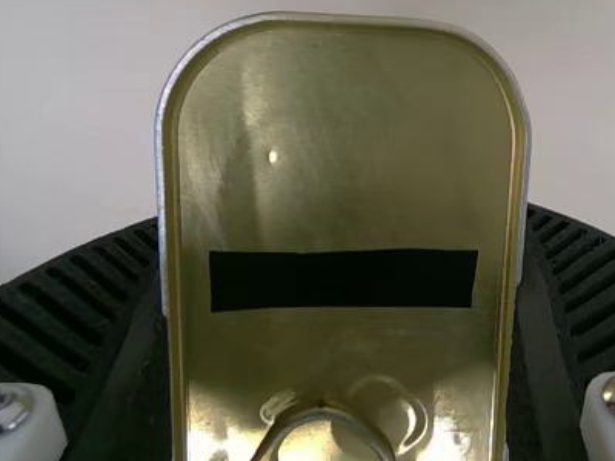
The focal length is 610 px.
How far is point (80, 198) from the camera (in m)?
0.236
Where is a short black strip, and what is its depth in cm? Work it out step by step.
Location: (342, 280)
Opposite edges: (211, 282), (474, 279)
Size in pixels = √((474 - 211)² + (282 - 279)²) = 263 px
Physical size ≈ 4.1 cm
Distance = focal length × physical size / size in pixels = 610 × 4.1 / 263 = 9.5 cm
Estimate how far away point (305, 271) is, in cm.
9.3
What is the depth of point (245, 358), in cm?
9.3
